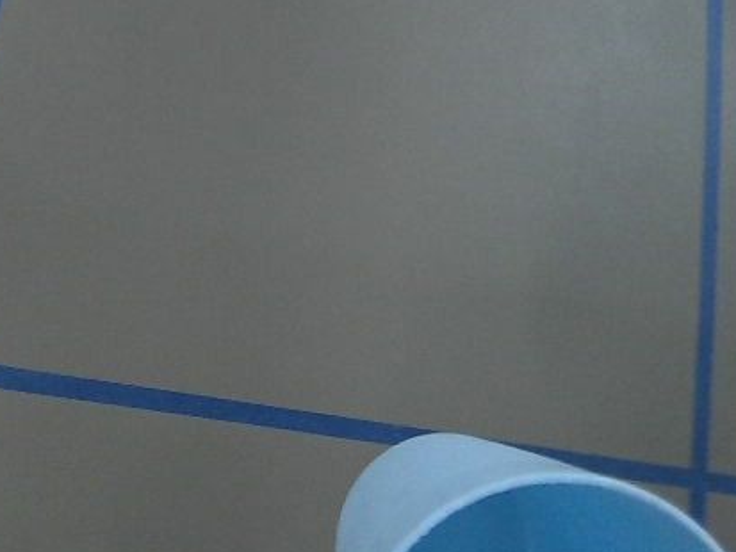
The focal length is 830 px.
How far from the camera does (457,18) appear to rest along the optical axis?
1.507 feet

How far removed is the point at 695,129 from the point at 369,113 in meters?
0.195

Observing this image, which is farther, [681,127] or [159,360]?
[681,127]

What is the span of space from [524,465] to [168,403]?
19.9 centimetres

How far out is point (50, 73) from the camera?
390mm

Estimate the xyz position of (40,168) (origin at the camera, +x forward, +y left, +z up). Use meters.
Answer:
(0.381, 0.156, 0.051)

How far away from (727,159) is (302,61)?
0.254 metres

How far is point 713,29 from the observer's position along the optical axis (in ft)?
1.666

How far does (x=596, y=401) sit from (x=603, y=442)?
21 mm

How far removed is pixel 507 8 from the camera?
0.470 meters

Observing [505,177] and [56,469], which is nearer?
[56,469]

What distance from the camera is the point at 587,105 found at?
0.474 meters

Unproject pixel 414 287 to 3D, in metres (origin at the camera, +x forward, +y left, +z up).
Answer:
(0.428, -0.023, -0.006)

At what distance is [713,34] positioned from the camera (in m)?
0.507

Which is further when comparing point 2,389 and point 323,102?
point 323,102

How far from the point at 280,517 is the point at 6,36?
0.875ft

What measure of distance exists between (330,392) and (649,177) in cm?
22.0

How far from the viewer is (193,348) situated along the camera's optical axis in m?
0.390

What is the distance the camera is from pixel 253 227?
0.408 m

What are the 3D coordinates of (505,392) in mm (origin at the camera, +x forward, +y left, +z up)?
(433, -69, -59)

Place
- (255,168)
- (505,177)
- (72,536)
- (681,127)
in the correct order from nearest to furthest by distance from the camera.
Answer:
1. (72,536)
2. (255,168)
3. (505,177)
4. (681,127)

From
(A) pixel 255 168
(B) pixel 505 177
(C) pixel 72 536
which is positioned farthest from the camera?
(B) pixel 505 177

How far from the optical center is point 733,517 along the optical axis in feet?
1.507
